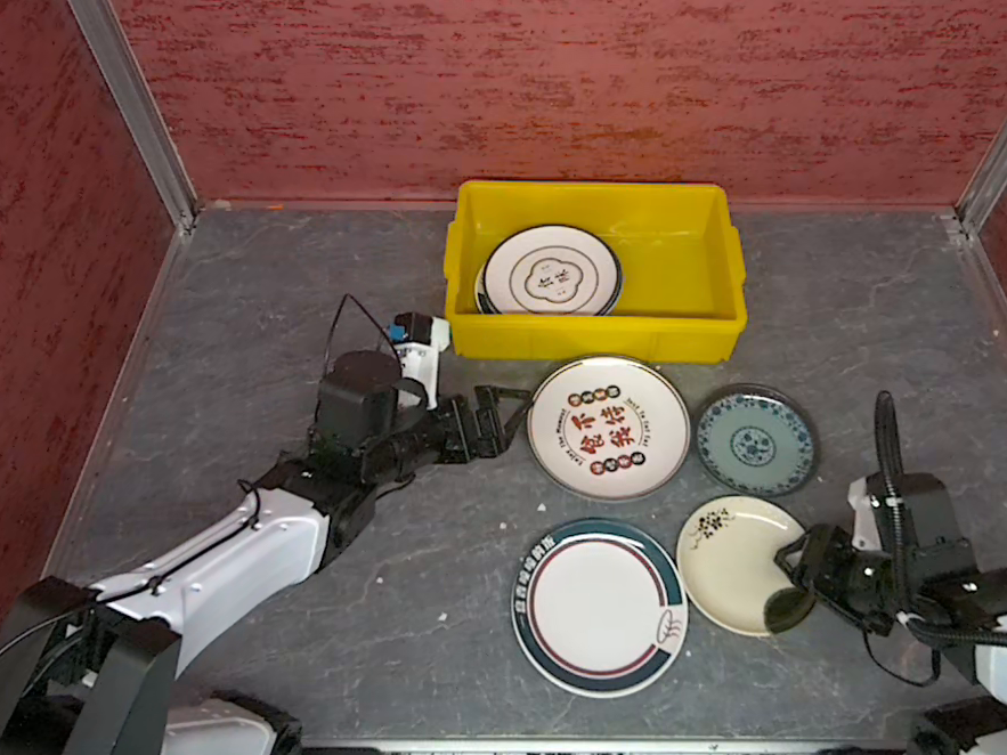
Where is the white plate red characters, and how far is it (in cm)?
(603, 427), 100.4 cm
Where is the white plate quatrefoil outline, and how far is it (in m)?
(532, 270), 1.120 m
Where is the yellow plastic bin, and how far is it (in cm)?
(682, 297), 113.8 cm
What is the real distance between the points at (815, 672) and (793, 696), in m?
0.037
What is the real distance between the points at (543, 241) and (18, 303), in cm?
62.6
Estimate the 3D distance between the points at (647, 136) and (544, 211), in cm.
18.2
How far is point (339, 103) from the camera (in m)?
1.133
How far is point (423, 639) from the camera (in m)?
0.846
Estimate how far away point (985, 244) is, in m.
1.280
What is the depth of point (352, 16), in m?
1.030
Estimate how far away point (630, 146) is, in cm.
119.8
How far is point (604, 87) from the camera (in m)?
1.112
